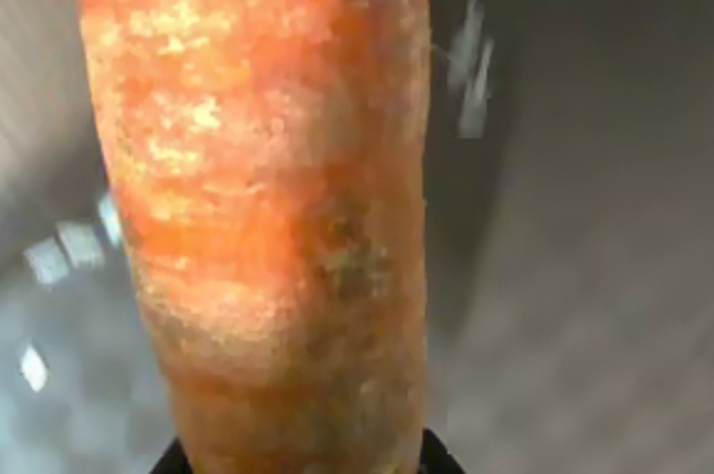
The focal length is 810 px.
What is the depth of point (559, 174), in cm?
19.0
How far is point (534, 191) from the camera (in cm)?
18.9
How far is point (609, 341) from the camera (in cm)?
20.3
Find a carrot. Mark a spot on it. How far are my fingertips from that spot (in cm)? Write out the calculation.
Where the fingertips would meet: pixel (286, 472), depth ≈ 9.5 cm
Carrot: pixel (250, 188), depth ≈ 6.3 cm
Forward = object depth - fingertip depth = 6.3 - 9.5 = -3.2 cm
Right of the fingertips ≈ -0.2 cm
Down from the fingertips ≈ -3.4 cm
Distance = √(forward² + right² + down²) = √((-3.2)² + (-0.2)² + (-3.4)²) = 4.7 cm
